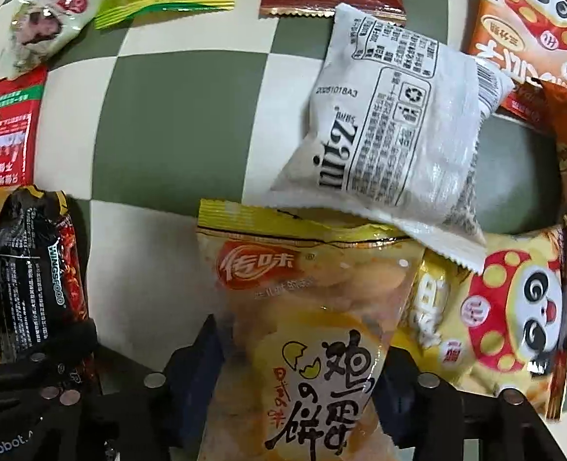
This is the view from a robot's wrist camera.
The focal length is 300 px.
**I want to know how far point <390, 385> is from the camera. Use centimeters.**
It's about 7.5 cm away.

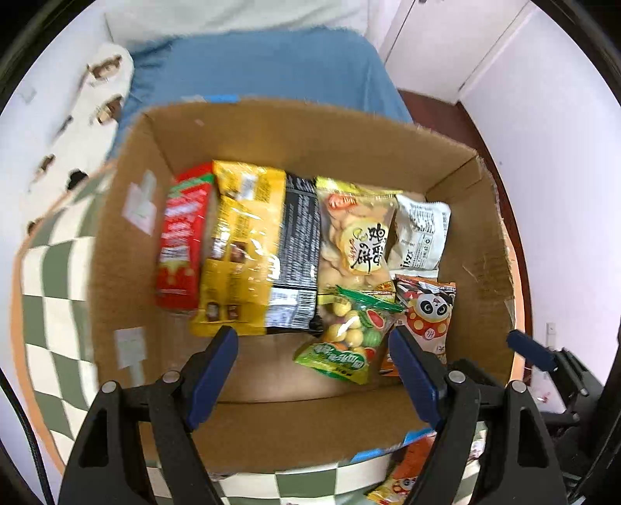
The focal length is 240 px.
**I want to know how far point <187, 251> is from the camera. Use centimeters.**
It's about 19.7 cm away.

